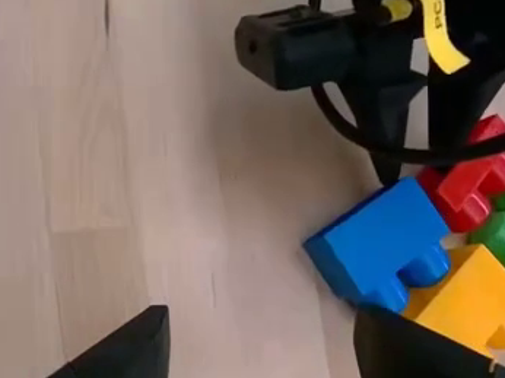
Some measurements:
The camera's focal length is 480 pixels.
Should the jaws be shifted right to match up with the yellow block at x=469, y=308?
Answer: yes
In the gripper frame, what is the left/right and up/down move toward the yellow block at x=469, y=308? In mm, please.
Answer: right: 123, then down: 59
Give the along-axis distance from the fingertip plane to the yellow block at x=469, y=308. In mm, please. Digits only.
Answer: 128
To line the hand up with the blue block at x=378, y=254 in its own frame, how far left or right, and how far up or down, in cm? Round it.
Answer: right: 7, then down: 3
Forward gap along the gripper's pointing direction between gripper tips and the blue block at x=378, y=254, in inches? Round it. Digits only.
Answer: 5
